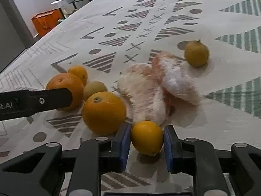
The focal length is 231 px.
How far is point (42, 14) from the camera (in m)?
2.33
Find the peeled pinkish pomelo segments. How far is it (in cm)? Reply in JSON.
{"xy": [157, 86], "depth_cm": 19.6}
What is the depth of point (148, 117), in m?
0.18
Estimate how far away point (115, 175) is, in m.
0.16
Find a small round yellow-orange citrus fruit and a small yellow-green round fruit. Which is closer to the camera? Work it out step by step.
Small round yellow-orange citrus fruit: pixel (147, 137), depth ≈ 12.1 cm
Small yellow-green round fruit: pixel (196, 54), depth ≈ 21.8 cm
Compare the depths: 12.1 < 21.8
Closer to the camera: small round yellow-orange citrus fruit
